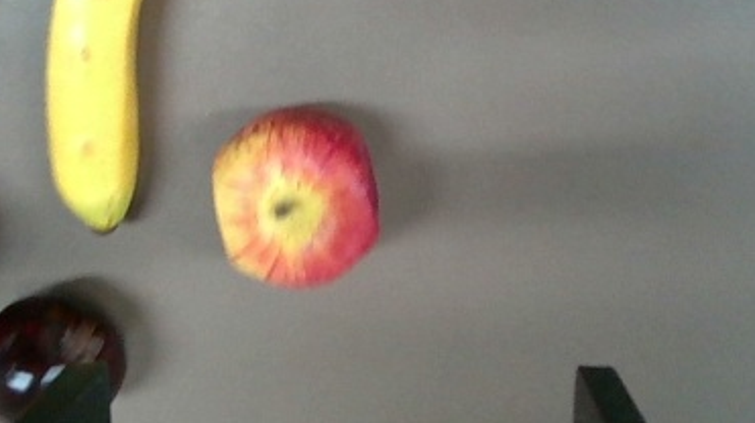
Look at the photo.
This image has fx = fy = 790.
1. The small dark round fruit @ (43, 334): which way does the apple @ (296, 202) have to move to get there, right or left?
left
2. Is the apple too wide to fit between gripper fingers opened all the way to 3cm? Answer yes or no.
yes
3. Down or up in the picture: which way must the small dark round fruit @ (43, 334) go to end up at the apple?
up
